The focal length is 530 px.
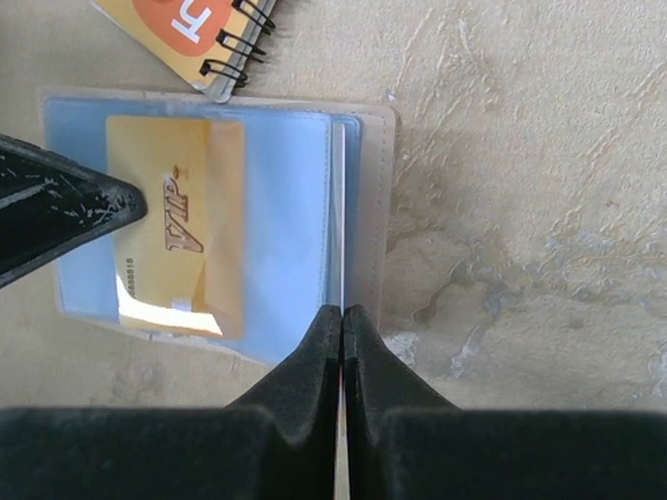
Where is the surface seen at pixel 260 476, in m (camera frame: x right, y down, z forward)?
(-0.005, 0.015, 0.034)

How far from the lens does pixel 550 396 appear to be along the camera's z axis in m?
0.17

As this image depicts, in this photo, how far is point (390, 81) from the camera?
0.17m

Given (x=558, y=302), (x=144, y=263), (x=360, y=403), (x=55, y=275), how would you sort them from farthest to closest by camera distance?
(x=55, y=275) > (x=144, y=263) > (x=558, y=302) > (x=360, y=403)

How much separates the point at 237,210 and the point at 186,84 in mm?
55

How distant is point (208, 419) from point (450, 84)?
15.4cm

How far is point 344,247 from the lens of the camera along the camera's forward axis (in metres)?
0.19

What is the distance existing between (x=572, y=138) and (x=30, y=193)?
174 mm

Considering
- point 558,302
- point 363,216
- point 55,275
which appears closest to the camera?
point 558,302

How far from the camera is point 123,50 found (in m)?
0.21

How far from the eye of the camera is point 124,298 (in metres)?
0.22

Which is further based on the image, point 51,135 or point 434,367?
point 51,135

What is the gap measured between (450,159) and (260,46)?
79 mm

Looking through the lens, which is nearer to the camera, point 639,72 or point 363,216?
point 639,72

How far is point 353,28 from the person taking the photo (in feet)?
0.58

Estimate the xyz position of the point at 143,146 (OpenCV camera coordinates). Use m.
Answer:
(-0.071, -0.039, 0.201)

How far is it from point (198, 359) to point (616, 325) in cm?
16.5

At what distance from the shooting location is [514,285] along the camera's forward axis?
0.565 ft

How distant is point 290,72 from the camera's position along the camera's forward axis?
0.615 feet

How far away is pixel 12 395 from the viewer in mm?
291

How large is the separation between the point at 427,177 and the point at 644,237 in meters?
0.07

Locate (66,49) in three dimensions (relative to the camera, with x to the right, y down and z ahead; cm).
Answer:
(-11.2, -8.4, 22.5)
